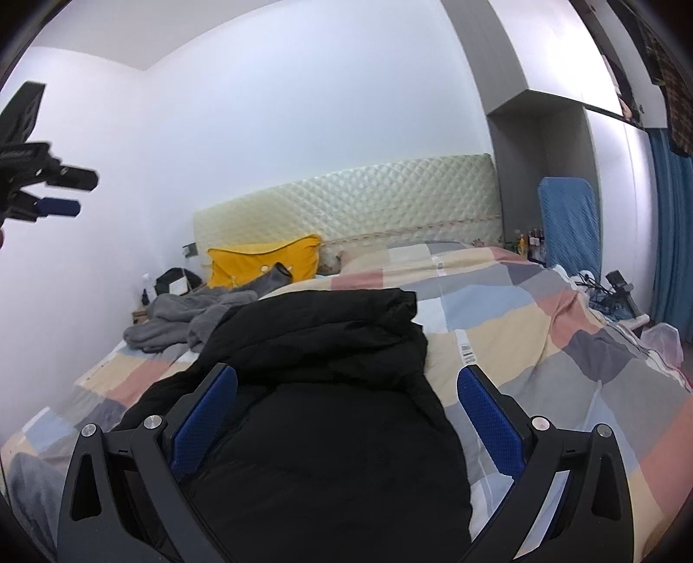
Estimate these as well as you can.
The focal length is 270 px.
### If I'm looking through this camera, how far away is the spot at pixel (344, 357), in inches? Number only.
16.0

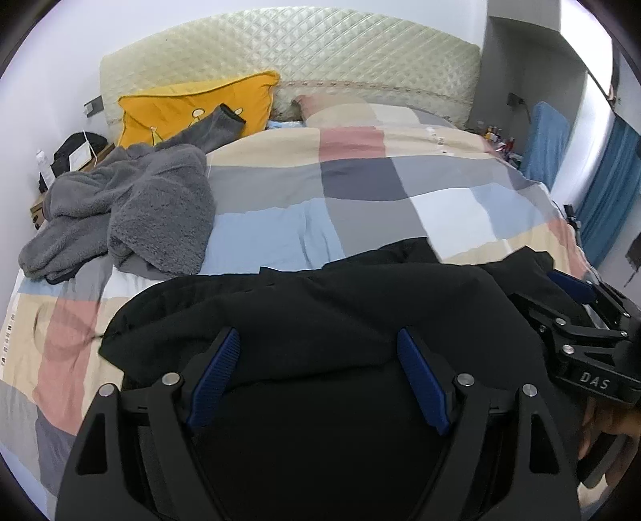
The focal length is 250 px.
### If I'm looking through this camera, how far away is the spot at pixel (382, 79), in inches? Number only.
30.5

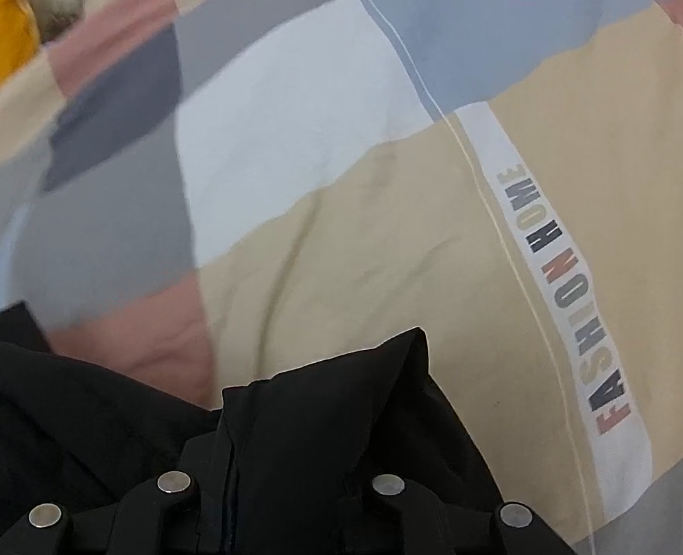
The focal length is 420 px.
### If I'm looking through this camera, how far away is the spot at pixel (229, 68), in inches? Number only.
12.2

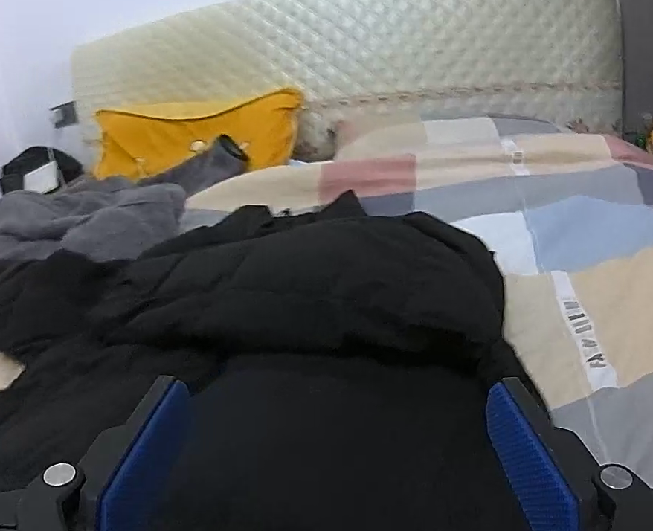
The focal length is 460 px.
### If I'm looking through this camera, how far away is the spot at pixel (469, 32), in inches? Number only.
42.6

